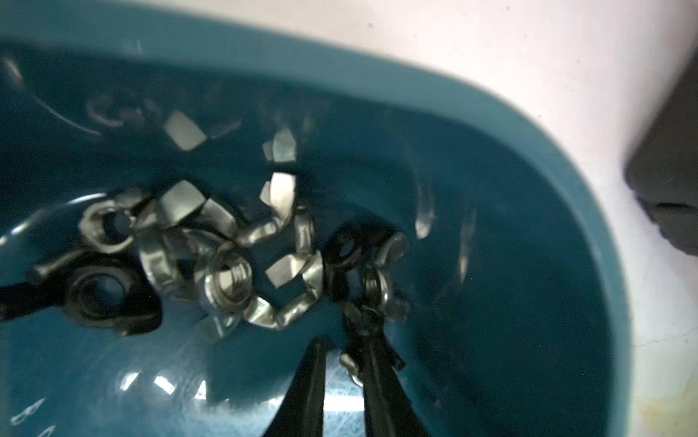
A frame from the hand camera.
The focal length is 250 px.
fingertips → the wing nut @ (381, 280) (cm): 3
